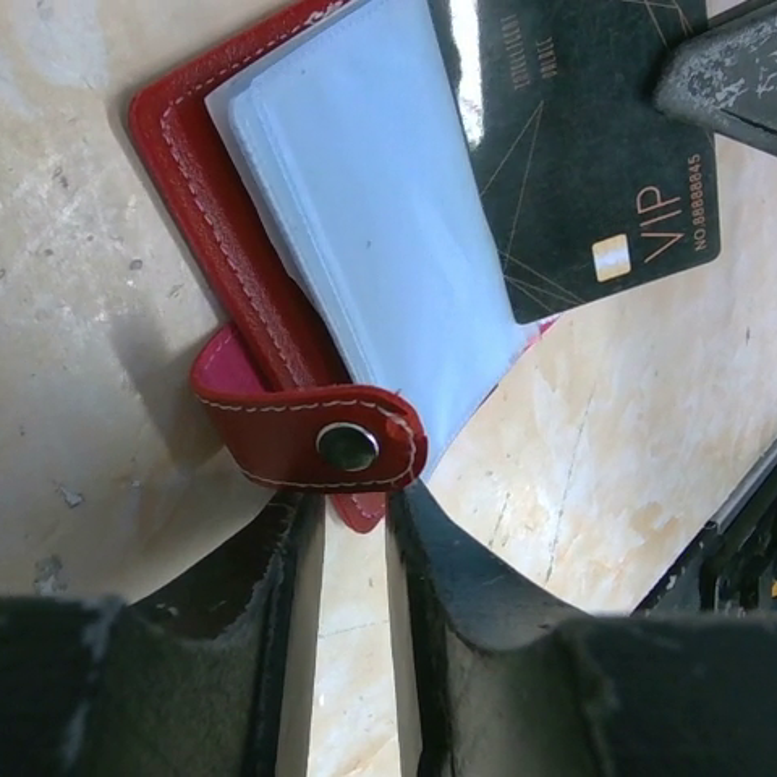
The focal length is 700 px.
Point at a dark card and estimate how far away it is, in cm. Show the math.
Position in the image: (594, 174)
Opposite edges: (473, 161), (712, 146)
Apparent span = sqrt((712 - 473)^2 + (161 - 146)^2) = 239 px
Actual span ≈ 5.6 cm
Distance from the camera = focal length * actual span / apparent span = 700 * 5.6 / 239 = 16.4 cm
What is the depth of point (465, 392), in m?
0.163
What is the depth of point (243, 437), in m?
0.118
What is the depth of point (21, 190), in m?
0.103
